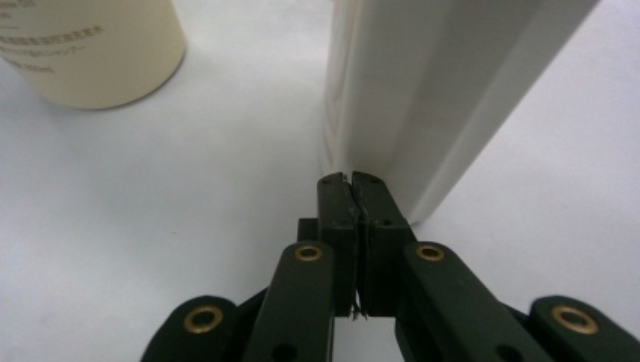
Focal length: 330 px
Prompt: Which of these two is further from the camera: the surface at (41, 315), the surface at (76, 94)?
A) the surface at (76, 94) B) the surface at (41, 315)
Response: A

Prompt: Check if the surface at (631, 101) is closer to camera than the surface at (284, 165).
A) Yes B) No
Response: B

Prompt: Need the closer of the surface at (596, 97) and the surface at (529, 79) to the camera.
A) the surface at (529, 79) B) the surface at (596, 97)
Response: A

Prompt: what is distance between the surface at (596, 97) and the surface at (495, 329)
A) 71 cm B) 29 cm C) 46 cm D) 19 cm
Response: D

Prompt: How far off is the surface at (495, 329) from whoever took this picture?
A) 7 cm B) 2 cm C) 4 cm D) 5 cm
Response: D

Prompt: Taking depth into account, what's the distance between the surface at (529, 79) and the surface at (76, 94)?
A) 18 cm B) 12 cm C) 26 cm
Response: A

